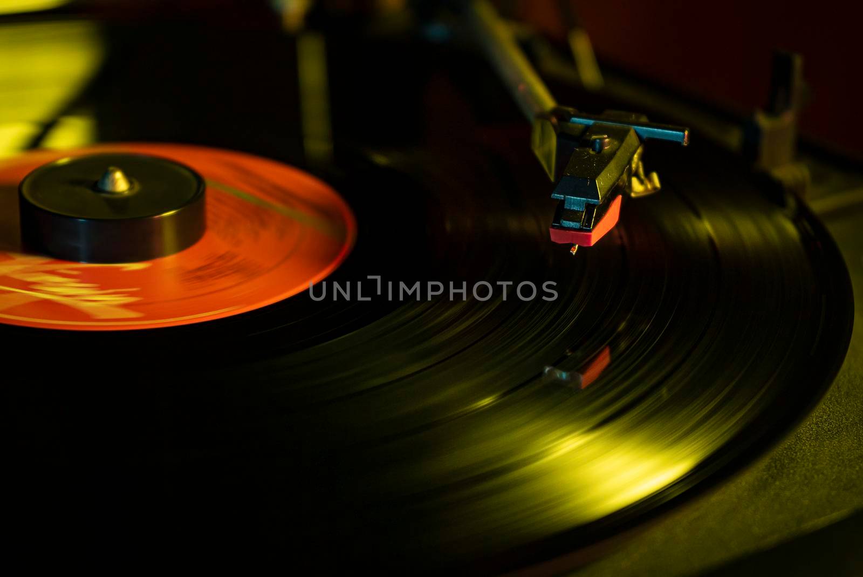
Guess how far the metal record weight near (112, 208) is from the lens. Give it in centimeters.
31.7 centimeters
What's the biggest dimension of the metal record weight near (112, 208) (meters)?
0.038 meters
